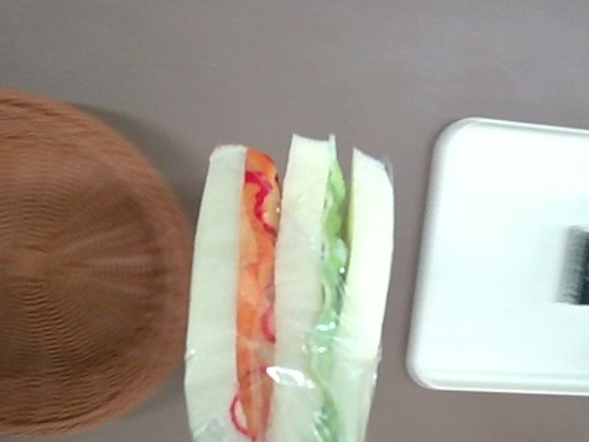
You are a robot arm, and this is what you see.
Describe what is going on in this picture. A sandwich in clear wrap is in the middle, with orange and green fillings showing between pale layers. A round brown woven basket is on the left and a white tray with rounded corners is on the right, all against a plain grey-brown surface.
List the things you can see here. Wrapped sandwich, woven basket, white tray, small dark object
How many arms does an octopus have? An octopus has eight arms.
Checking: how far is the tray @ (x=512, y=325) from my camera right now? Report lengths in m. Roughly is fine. 0.54m from the camera.
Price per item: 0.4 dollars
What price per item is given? The price given is 0.4 dollars per item.
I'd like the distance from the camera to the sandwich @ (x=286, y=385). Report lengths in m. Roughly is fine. 0.11m.
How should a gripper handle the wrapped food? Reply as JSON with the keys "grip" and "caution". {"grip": "hold it gently by its sides", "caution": "avoid squeezing hard, as it may be soft and the clear wrap could tear"}
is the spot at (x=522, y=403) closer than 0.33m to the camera Nope.
